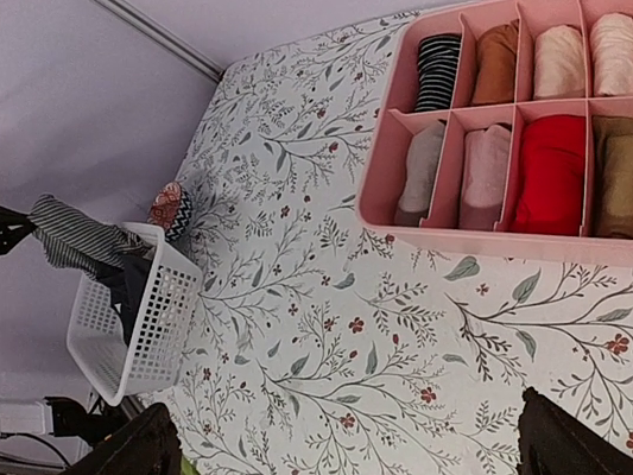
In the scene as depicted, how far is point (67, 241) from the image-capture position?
560 millimetres

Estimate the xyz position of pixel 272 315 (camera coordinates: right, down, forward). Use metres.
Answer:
(-0.053, 0.093, 0.481)

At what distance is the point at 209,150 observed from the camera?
748mm

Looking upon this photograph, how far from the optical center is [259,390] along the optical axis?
45.6 centimetres

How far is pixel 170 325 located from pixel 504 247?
457 millimetres

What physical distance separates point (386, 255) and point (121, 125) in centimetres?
66.8

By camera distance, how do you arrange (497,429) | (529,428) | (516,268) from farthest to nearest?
(516,268) → (497,429) → (529,428)

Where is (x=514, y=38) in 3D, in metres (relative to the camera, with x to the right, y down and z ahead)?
(0.179, -0.181, 0.307)

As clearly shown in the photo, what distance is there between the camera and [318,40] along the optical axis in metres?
0.632

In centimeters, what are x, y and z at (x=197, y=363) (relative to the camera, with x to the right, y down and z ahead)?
(-17.2, 18.2, 55.1)

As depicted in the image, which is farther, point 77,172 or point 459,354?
point 77,172

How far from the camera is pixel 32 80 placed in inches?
24.57

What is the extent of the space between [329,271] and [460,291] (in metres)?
0.155

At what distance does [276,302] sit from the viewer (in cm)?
48.5

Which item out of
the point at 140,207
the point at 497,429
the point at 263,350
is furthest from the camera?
the point at 140,207

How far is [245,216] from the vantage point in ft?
1.932

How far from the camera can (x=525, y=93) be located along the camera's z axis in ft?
0.949

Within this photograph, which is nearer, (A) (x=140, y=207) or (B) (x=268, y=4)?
(B) (x=268, y=4)

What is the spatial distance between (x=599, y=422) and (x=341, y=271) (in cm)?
29.2

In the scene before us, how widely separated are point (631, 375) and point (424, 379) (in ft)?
0.569

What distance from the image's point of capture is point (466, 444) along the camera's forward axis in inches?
11.17

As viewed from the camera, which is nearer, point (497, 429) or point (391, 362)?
point (497, 429)

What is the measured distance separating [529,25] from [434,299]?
273 millimetres
